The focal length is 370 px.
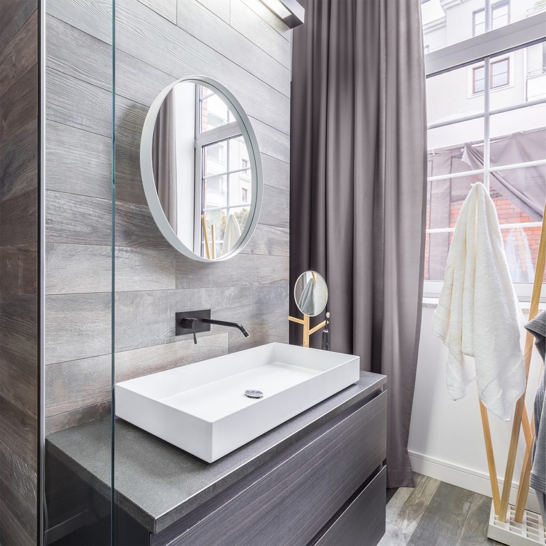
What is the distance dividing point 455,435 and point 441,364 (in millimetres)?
330

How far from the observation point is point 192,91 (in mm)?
1226

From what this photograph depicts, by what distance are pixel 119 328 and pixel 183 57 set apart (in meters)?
0.89

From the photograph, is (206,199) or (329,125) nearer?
(206,199)

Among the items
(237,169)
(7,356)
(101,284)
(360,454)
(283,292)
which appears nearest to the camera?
(101,284)

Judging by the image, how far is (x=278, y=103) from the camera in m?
1.63

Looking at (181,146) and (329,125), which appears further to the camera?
(329,125)

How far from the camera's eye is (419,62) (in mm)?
1684

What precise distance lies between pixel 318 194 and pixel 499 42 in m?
1.02

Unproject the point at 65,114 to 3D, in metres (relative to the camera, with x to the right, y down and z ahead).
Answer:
(-0.35, -0.27, 0.63)

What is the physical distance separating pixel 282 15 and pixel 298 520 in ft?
6.09

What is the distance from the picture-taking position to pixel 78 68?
58cm

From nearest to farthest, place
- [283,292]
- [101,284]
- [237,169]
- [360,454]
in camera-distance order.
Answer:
[101,284] → [360,454] → [237,169] → [283,292]

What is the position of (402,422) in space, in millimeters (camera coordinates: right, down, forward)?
(607, 700, 1748)

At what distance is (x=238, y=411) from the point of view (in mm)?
783

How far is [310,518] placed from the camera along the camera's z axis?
0.93 meters

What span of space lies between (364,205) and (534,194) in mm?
717

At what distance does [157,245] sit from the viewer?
1.15 meters

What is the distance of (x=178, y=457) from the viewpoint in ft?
2.56

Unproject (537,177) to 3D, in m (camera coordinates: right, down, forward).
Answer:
(1.15, -0.41, 1.61)

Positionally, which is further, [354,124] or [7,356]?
[354,124]

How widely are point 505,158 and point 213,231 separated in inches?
54.2

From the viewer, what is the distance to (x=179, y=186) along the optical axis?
1196 millimetres
